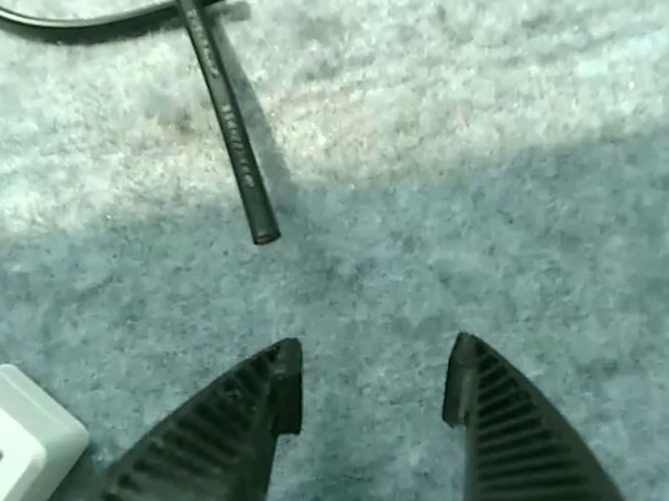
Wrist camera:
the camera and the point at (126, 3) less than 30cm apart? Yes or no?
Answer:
yes
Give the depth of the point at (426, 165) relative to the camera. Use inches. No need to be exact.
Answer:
5in
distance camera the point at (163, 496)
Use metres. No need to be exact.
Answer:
0.08m
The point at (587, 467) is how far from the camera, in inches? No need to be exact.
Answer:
3in
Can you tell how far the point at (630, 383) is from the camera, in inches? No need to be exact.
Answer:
5in
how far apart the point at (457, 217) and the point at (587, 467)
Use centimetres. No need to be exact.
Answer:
6cm
